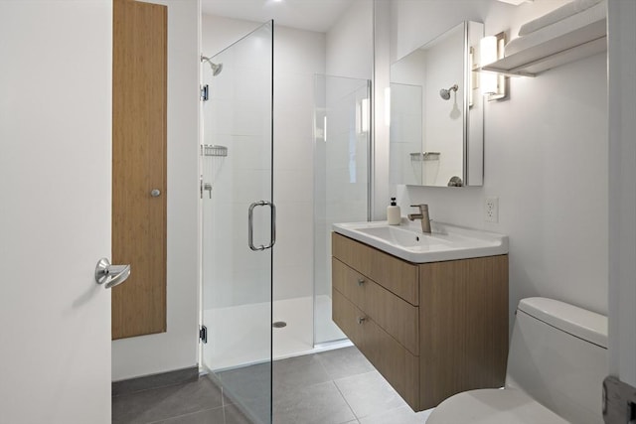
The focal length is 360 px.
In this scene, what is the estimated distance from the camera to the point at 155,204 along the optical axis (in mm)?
2057

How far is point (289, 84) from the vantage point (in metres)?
3.33

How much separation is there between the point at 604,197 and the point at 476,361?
826mm

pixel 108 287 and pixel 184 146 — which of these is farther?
pixel 184 146

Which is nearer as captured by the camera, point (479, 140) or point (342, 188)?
point (479, 140)

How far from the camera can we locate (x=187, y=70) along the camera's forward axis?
209 cm

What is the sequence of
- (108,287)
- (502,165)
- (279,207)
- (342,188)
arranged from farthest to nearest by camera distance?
(279,207), (342,188), (502,165), (108,287)

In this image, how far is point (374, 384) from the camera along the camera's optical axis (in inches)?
82.9

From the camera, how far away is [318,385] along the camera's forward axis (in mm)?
2102

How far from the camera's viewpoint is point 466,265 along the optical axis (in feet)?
4.92

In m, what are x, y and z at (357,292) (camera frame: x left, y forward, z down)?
(-0.22, 2.00, 0.45)

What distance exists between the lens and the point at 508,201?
1.63m

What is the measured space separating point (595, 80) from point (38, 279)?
1684mm

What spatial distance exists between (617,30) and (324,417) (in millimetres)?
1932

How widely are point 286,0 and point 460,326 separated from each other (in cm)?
273

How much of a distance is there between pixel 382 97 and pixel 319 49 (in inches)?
46.0

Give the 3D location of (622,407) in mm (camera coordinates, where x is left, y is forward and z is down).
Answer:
(-299, 349, 192)

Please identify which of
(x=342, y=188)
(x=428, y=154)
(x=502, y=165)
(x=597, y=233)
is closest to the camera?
(x=597, y=233)

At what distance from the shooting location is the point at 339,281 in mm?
2250

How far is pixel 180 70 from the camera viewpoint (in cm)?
208

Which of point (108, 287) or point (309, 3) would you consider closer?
point (108, 287)

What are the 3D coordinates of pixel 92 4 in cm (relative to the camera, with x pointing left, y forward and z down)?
(50, 79, -46)

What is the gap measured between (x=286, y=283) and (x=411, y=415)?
1.81 meters
